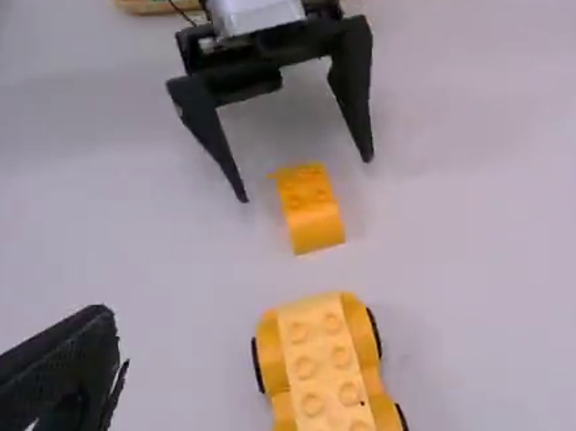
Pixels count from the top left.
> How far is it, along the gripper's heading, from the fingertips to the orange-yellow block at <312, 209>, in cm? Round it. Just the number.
19
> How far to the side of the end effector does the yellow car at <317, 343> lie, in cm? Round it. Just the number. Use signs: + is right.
-2
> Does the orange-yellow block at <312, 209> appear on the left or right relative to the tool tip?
left
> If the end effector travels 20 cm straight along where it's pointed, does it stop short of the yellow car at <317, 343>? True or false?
False
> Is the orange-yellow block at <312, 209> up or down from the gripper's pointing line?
down
